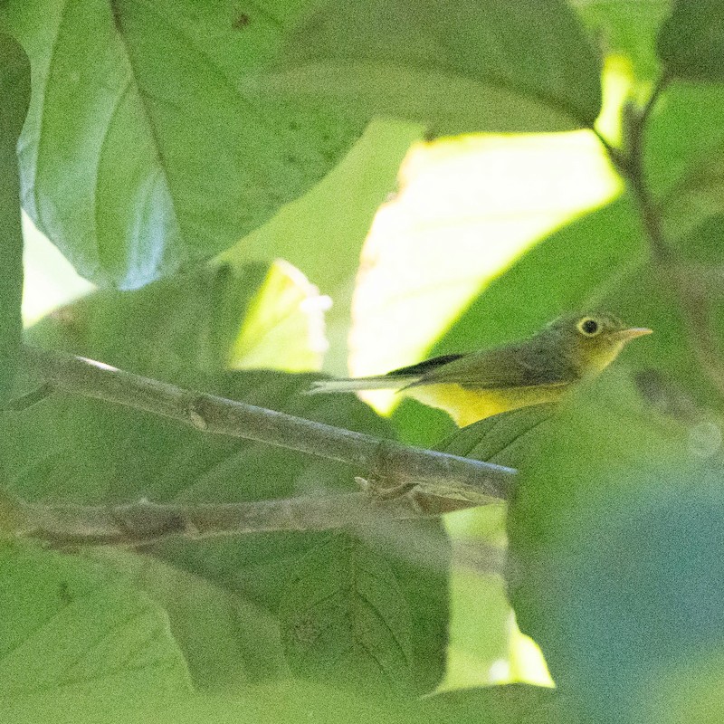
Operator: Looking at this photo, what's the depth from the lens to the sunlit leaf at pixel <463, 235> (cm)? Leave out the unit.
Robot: 52.6
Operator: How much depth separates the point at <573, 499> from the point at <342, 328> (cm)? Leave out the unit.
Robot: 19.3
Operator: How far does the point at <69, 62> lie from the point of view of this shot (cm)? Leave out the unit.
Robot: 41.7
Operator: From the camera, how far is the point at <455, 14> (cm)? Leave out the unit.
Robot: 38.8
